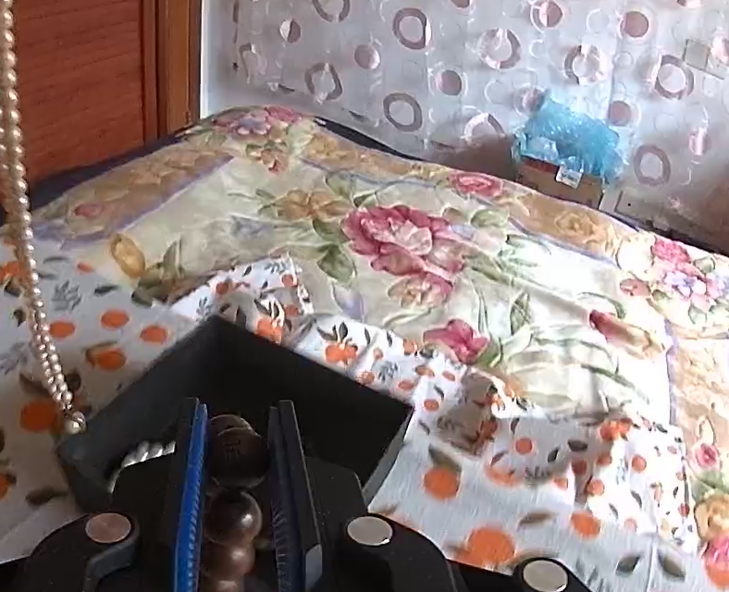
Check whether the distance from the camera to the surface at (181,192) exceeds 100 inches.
No.
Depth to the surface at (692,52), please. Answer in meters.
1.543 meters.
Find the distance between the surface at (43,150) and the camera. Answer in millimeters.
1006 millimeters.
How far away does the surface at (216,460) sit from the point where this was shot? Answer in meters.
0.114 meters.
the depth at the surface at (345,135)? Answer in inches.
57.9 inches.
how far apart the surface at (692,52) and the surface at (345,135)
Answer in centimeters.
123.0 centimeters.
